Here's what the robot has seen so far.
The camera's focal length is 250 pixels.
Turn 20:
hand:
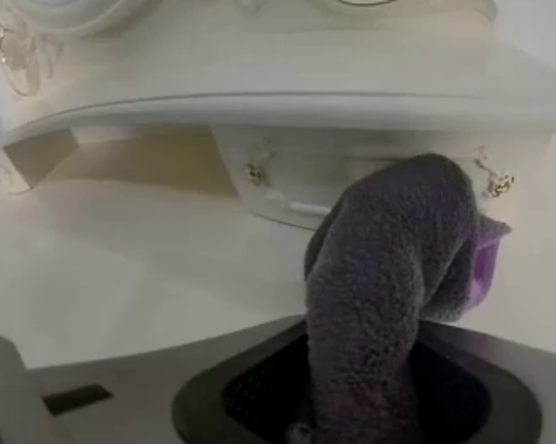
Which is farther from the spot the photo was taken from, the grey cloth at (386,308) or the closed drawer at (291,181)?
The closed drawer is more distant.
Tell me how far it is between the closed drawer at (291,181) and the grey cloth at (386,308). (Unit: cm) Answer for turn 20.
The distance is about 8.0 centimetres.
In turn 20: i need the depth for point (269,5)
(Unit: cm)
Close to 16.2 centimetres.
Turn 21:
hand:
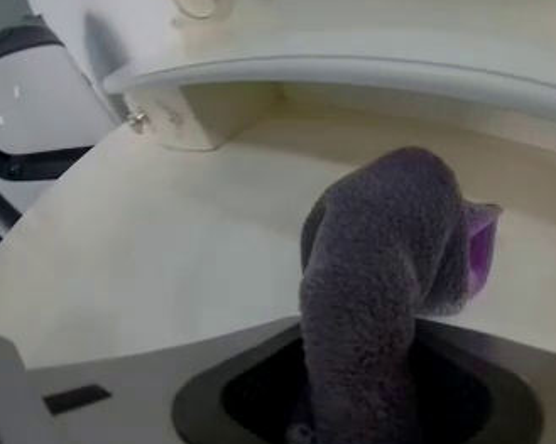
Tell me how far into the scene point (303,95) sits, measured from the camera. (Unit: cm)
26.2 centimetres, roughly.
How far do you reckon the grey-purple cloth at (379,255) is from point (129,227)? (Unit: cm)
22.6 centimetres or so.
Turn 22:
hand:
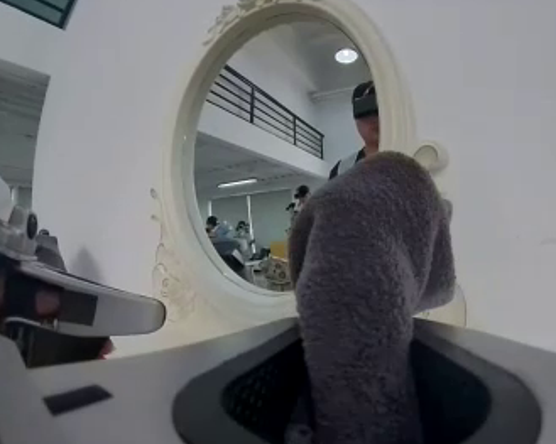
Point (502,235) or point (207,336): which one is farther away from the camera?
Point (207,336) is the more distant one.
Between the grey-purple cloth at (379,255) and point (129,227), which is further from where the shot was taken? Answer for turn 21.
Looks like point (129,227).
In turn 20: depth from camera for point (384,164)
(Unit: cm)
It's roughly 9.6 centimetres from the lens.
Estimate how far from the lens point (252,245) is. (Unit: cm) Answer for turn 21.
The camera is 16.8 centimetres from point (252,245).
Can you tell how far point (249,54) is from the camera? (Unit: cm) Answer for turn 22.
Around 52.8 centimetres.
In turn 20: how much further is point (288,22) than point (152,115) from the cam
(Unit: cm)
4.6 centimetres farther.
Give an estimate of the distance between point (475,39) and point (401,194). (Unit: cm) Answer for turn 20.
They're about 14.8 centimetres apart.
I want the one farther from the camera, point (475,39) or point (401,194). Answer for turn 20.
Looks like point (475,39).
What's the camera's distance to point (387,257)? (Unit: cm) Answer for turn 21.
Close to 7.0 centimetres.
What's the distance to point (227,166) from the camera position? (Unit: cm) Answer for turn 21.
It's roughly 23.3 centimetres from the lens.
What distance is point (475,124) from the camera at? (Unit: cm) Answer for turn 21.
Roughly 15.6 centimetres.
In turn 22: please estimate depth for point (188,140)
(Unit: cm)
Depth: 60.3 centimetres.
